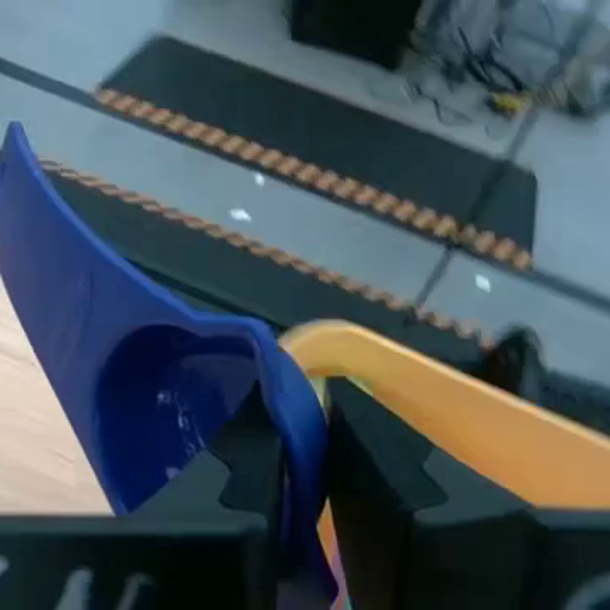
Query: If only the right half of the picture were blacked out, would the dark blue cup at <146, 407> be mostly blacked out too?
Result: no
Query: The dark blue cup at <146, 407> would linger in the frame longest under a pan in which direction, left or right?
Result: left
